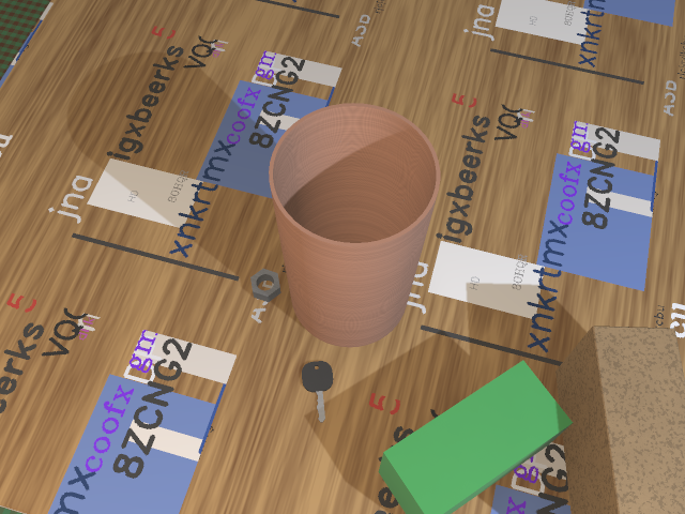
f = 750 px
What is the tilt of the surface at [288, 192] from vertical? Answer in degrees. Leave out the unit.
1
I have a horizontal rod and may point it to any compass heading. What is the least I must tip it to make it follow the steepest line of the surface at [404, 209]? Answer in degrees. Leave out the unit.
89
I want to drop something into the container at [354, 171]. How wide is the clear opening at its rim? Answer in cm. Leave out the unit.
11
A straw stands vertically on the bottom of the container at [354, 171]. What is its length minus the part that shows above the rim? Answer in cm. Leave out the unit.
20
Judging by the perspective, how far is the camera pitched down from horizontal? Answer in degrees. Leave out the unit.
63
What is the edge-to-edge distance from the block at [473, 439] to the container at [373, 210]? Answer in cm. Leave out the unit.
10
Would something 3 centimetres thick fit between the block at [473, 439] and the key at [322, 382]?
Yes.
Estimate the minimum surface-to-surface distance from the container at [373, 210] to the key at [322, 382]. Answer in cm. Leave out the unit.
2
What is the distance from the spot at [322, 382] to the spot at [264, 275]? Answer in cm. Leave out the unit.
12
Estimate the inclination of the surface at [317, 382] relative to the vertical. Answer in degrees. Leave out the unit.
90
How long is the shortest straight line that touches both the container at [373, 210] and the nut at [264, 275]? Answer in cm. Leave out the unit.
1
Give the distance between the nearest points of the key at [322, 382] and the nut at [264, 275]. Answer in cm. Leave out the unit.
7
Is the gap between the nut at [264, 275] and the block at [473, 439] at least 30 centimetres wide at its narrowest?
No.
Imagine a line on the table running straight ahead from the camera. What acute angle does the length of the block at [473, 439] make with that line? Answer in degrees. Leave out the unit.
56
